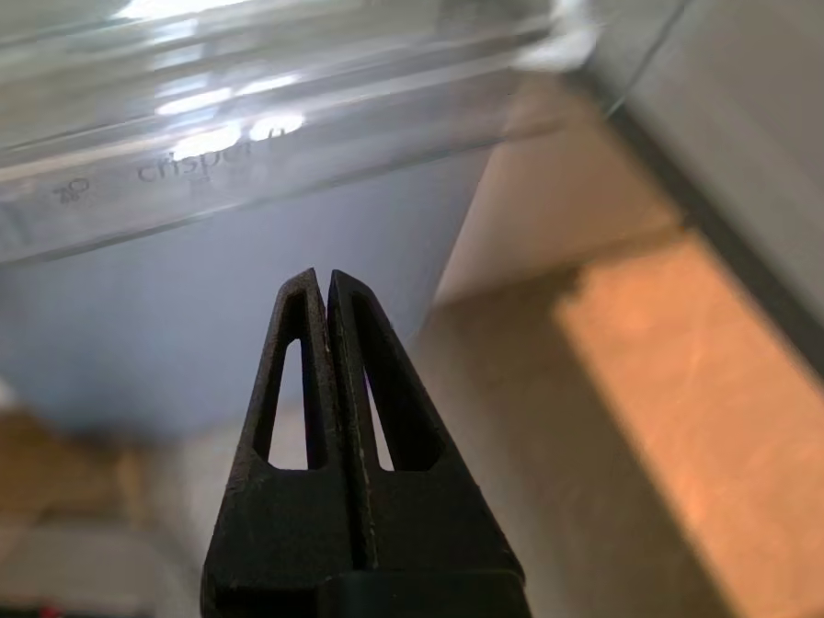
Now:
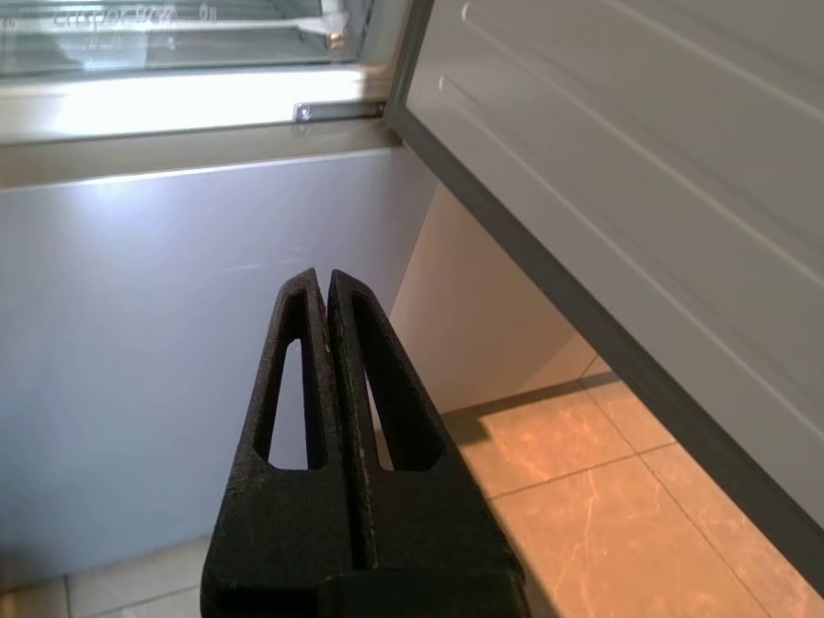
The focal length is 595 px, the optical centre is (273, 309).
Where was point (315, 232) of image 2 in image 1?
[396, 117]
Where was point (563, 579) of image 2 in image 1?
[660, 433]
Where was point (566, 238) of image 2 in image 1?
[712, 147]
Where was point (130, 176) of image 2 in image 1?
[183, 84]
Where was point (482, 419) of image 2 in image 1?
[583, 270]
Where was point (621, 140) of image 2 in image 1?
[816, 26]
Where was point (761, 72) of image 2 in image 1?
out of view
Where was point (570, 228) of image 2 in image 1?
[719, 135]
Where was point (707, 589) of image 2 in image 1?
[816, 445]
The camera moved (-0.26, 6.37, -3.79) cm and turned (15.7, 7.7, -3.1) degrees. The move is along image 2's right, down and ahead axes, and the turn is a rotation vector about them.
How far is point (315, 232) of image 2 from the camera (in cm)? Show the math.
In image 1: (396, 117)
Lens distortion: small
With the camera's turn undone = (396, 117) rotated by (-15.7, -7.7, 3.1) degrees = (315, 293)
Disparity in y = 293 - 232 = 61 px
Pixels from centre = 293 - 309 = -16 px
Depth = (focal length · move down - pixels from centre · move ahead) / disparity = (595 · 6.37 - (-16) · (-3.79)) / 61 = (3790.15 - 60.64) / 61 = 3729.51 / 61 = 61.1 cm
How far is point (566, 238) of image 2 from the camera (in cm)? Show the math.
In image 1: (712, 147)
Lens distortion: small
With the camera's turn undone = (712, 147) rotated by (-15.7, -7.7, 3.1) degrees = (592, 339)
Disparity in y = 339 - 238 = 101 px
Pixels from centre = 339 - 309 = 30 px
Depth = (focal length · move down - pixels from centre · move ahead) / disparity = (595 · 6.37 - 30 · (-3.79)) / 101 = (3790.15 - (-113.7)) / 101 = 3903.85 / 101 = 38.7 cm
